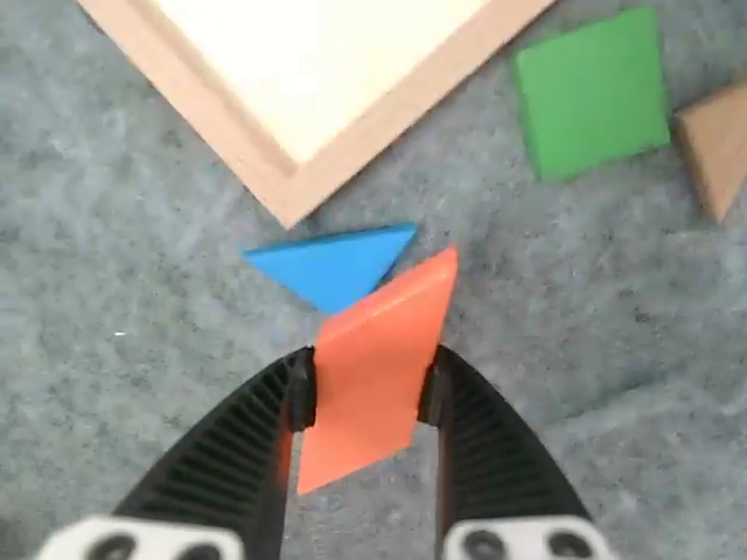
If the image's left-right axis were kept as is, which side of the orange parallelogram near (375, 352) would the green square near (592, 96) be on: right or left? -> right
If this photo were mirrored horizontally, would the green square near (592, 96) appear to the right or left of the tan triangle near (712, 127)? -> right
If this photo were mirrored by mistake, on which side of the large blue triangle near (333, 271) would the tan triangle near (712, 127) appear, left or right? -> left
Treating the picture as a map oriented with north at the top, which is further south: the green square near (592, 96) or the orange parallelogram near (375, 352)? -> the orange parallelogram
